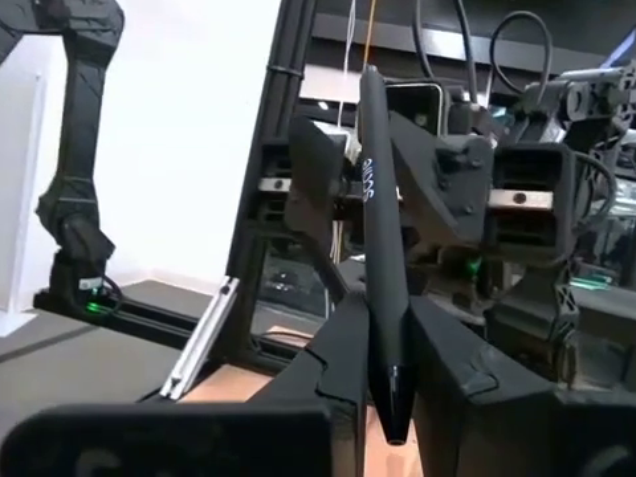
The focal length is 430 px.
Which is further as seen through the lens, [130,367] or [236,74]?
[236,74]

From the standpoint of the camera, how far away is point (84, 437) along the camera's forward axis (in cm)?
3.6

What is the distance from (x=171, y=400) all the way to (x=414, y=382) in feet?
1.345

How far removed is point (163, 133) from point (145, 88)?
0.282 m

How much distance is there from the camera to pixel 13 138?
2.359m

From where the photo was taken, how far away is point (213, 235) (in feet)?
8.961

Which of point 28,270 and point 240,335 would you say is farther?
point 28,270

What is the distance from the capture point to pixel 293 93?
1.648 ft

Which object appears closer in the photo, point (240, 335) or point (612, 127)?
point (612, 127)

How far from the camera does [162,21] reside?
2.557m

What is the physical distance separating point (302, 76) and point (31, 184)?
8.000 ft

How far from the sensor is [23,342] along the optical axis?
224.1cm

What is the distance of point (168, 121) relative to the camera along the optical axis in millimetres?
2649

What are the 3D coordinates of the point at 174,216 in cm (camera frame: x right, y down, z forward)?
(-89.7, -13.8, 275.0)

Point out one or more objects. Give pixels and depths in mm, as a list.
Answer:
- pen (380, 252): 105 mm

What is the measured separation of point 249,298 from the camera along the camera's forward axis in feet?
1.741

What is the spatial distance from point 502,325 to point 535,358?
0.156 ft

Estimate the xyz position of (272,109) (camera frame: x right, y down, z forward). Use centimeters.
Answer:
(-5.2, -15.0, 50.2)
